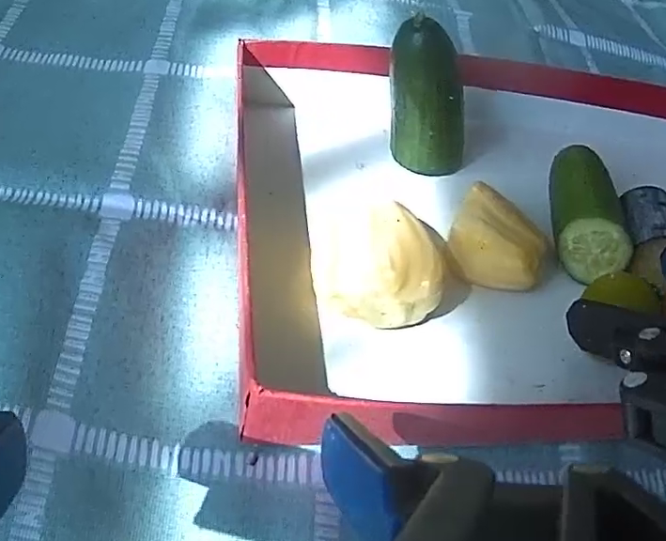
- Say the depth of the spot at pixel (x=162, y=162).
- It's roughly 11.5 inches from the lens.
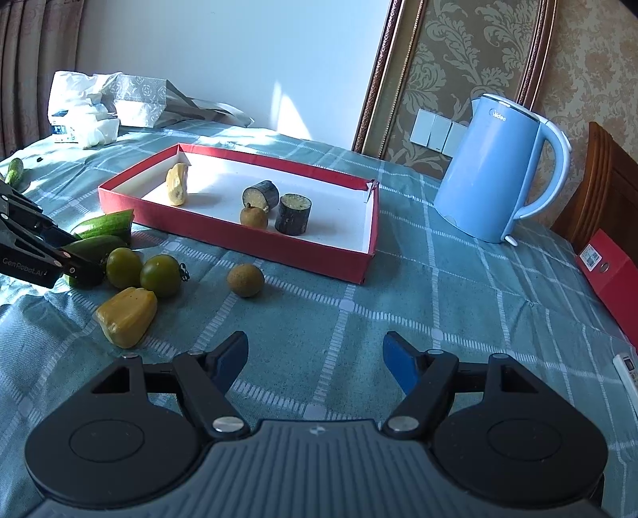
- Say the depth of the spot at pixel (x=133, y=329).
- It's roughly 6.7 inches from the lens.
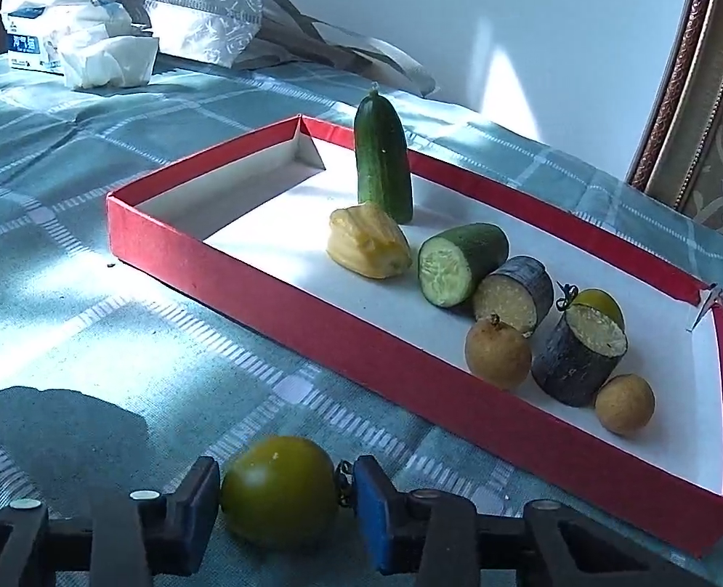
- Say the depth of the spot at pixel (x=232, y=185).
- It's roughly 13.0 inches from the lens.
